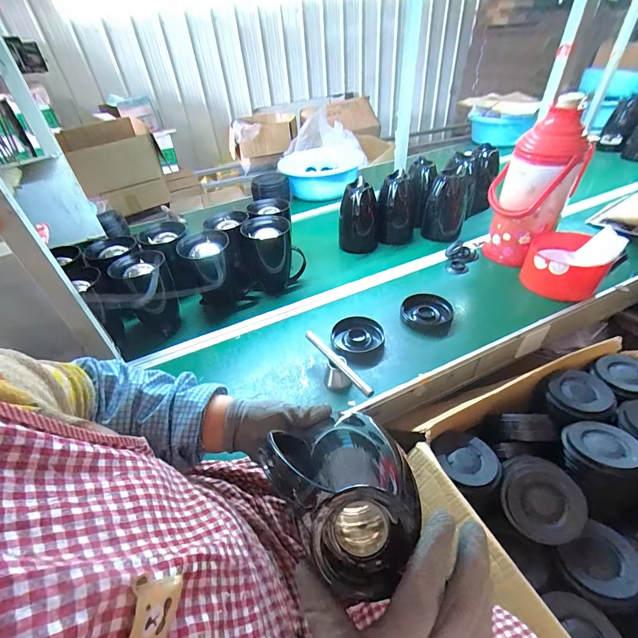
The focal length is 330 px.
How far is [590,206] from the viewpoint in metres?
1.267

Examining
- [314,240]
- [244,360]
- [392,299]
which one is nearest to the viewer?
[244,360]

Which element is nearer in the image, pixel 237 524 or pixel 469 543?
pixel 469 543

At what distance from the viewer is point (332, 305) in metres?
0.896

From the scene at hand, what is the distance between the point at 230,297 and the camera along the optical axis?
37.82 inches

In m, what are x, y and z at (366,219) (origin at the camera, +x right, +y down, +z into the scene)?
(0.156, -0.327, 1.119)

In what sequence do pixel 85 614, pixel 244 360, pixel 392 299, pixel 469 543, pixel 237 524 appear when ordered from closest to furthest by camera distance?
1. pixel 85 614
2. pixel 469 543
3. pixel 237 524
4. pixel 244 360
5. pixel 392 299

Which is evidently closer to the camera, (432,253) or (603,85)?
(432,253)

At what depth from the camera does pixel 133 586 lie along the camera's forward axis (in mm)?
172

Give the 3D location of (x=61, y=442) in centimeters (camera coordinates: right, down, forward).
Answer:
(-18.0, 8.6, 22.2)

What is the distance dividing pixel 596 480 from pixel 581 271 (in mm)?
455

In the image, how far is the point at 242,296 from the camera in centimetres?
96.3

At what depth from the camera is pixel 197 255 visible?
2.708ft

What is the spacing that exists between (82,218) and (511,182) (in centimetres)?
122.4

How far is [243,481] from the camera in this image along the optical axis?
454mm

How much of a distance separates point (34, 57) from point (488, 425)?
75.79 inches

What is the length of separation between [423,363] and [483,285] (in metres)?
0.379

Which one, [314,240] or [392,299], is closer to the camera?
[392,299]

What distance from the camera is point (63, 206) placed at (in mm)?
948

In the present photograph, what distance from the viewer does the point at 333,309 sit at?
869 mm

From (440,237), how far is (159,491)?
1.145m

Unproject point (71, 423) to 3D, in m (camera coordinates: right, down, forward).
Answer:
(-0.189, 0.079, 0.242)

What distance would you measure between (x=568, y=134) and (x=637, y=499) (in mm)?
755
